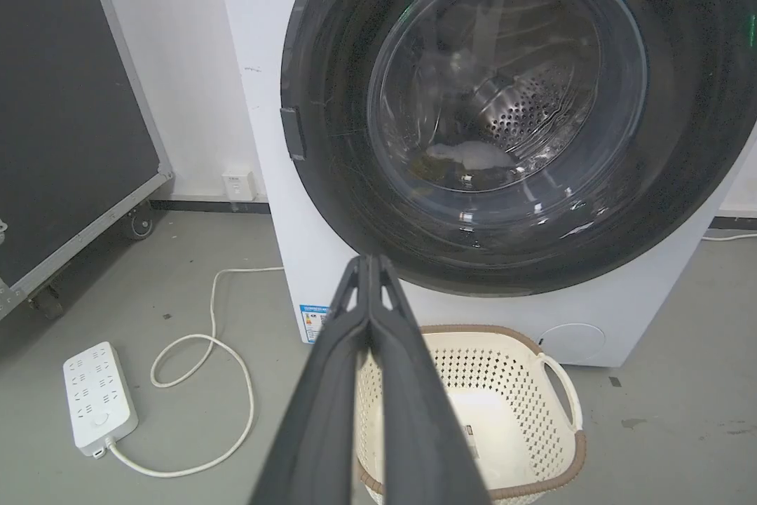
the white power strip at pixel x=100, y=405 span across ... 10.5 cm
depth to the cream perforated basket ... 53.8 cm
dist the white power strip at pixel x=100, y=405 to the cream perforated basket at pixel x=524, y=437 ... 74.9 cm
